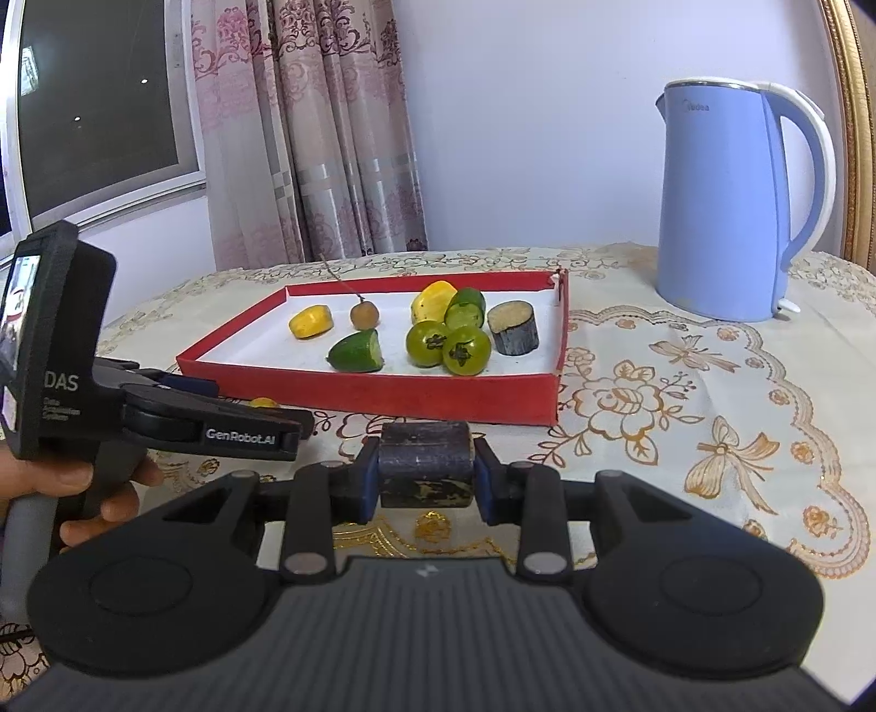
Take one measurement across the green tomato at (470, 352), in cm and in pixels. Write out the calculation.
Physical size ≈ 3.2 cm
Edges: (444, 342), (488, 359)
Size in the image = √((488 - 444)² + (359 - 342)²) = 47 px
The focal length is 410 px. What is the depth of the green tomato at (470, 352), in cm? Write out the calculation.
Distance from the camera = focal length · physical size / size in the image = 410 · 3.2 / 47 = 27.9 cm
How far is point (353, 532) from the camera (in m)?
0.180
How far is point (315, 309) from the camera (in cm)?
38.5
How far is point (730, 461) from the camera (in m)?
0.168
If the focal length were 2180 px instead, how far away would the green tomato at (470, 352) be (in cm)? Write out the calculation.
Distance from the camera = focal length · physical size / size in the image = 2180 · 3.2 / 47 = 148.4 cm
